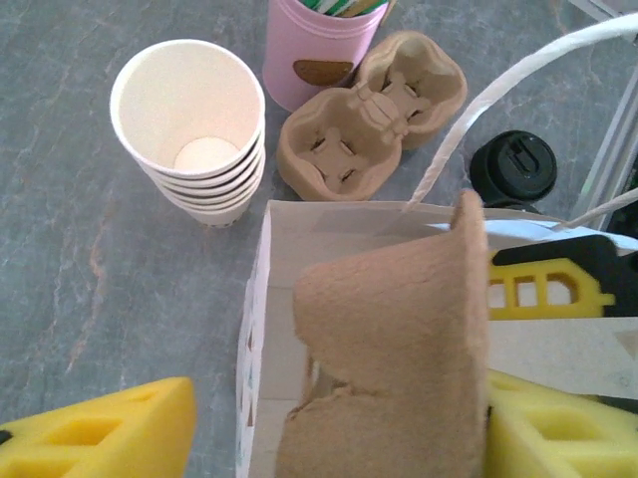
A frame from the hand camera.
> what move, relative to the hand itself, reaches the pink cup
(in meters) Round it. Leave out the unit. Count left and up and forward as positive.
(0.00, 0.07, 0.31)
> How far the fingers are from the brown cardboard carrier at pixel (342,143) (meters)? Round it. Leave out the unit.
0.35
